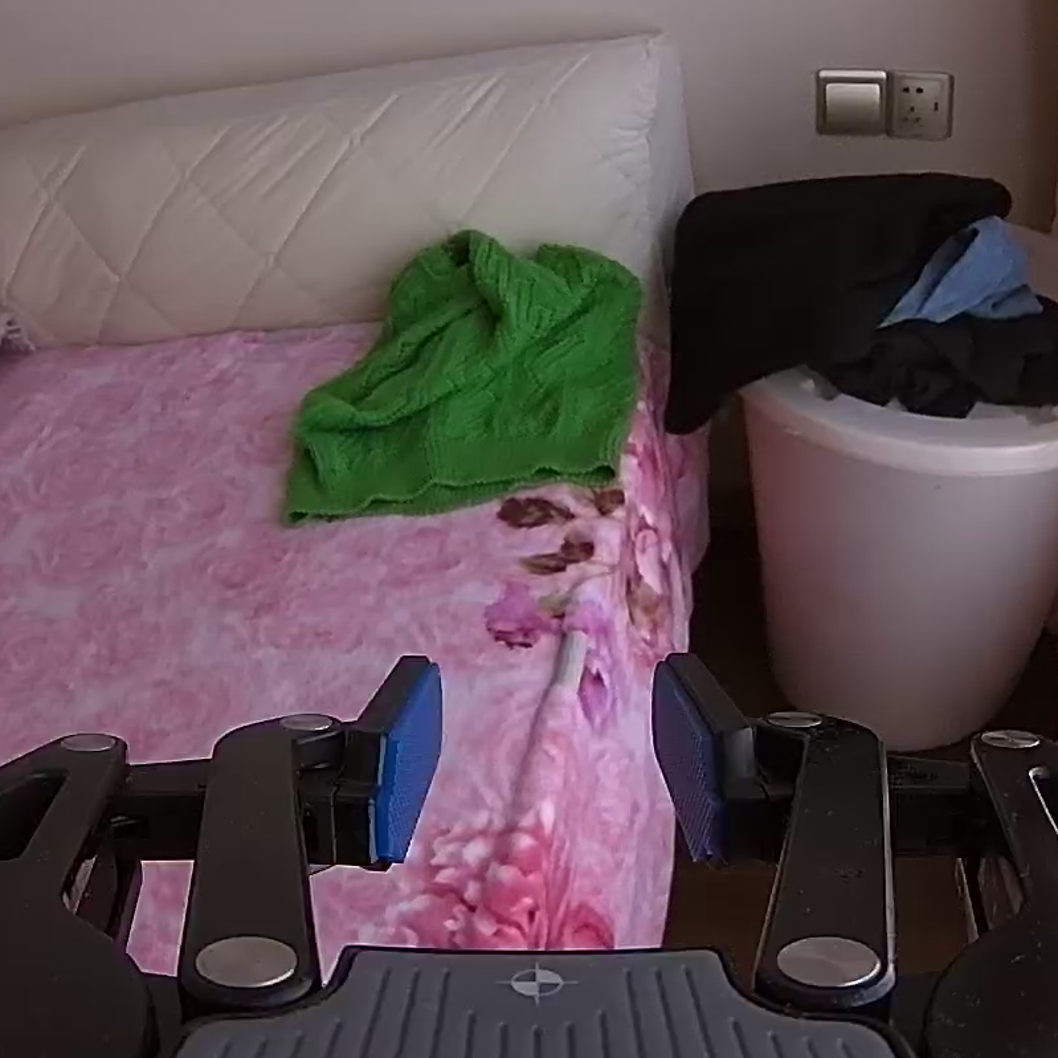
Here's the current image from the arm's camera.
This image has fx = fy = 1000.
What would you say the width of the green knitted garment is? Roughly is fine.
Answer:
around 12 inches
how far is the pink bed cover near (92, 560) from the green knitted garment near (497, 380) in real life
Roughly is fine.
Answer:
around 17 inches
